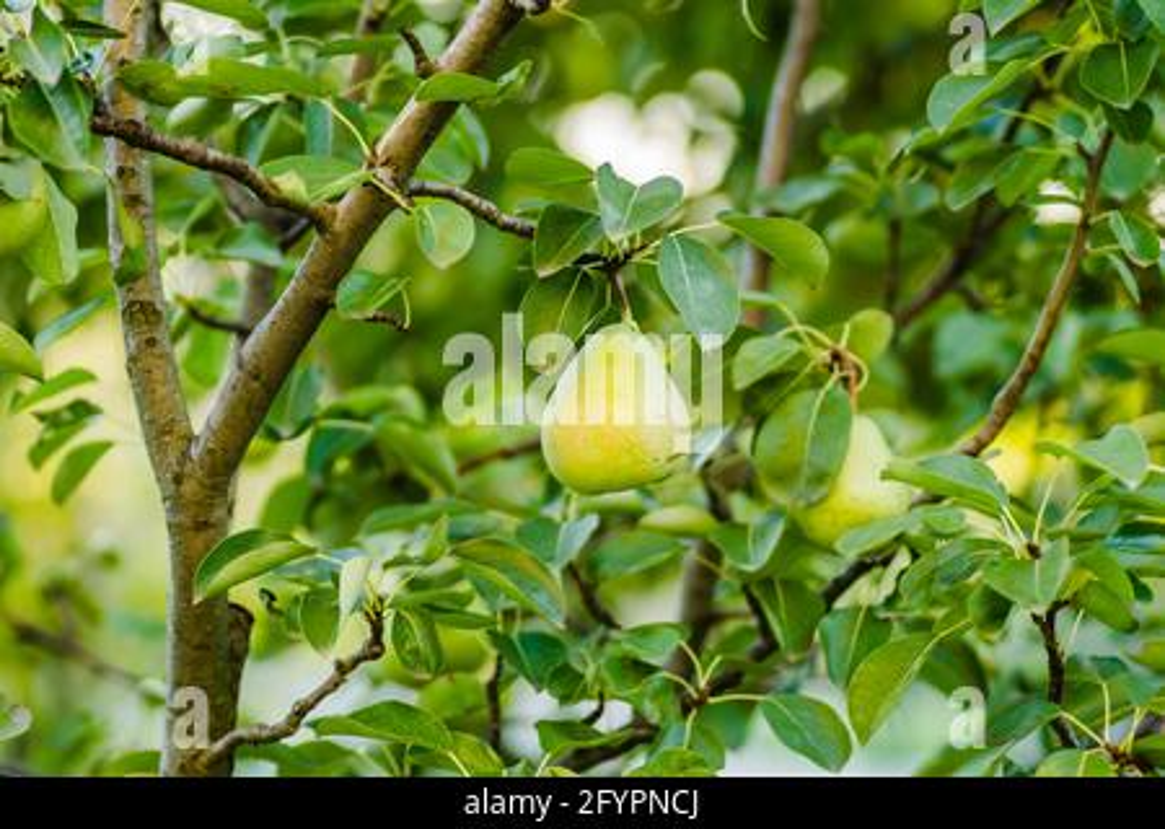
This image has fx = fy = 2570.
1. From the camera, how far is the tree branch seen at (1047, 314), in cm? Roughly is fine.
138 cm
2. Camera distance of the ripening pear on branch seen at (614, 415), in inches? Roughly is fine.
50 in
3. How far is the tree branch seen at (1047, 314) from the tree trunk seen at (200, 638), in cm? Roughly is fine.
48 cm
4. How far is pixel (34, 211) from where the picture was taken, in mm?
1190 mm
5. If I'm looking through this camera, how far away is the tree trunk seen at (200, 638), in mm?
1317 mm
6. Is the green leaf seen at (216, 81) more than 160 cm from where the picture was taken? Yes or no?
no
